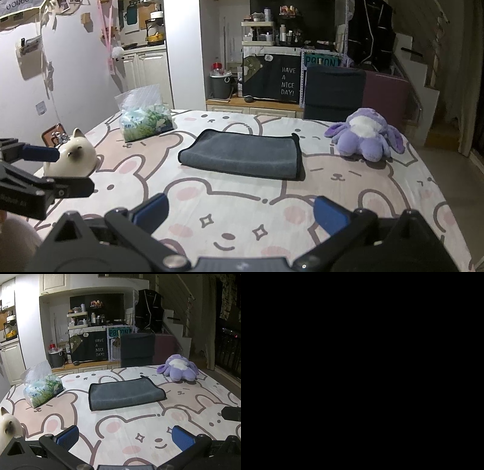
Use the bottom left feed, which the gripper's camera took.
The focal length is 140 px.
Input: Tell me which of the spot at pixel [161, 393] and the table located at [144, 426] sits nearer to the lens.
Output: The table located at [144, 426]
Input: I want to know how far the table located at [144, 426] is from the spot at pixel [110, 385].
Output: Approximately 11in
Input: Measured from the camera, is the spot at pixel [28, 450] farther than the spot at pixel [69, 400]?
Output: No
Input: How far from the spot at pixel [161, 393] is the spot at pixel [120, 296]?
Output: Approximately 92in
